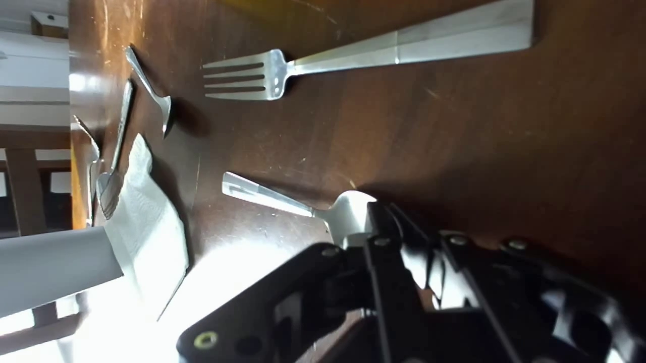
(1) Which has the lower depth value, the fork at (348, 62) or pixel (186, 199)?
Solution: The fork at (348, 62).
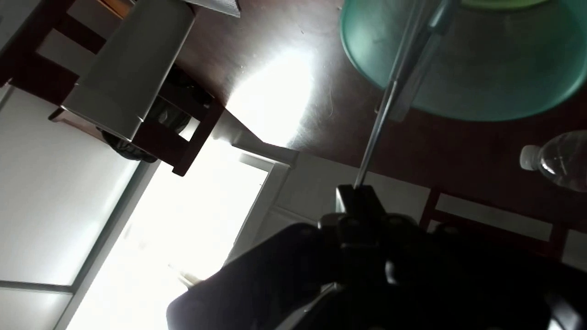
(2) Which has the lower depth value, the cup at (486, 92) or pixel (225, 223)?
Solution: The cup at (486, 92).
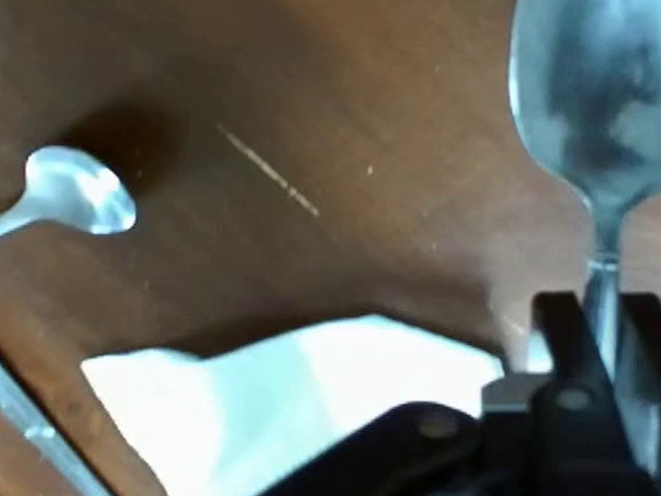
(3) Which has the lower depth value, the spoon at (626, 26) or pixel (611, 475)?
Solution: Pixel (611, 475).
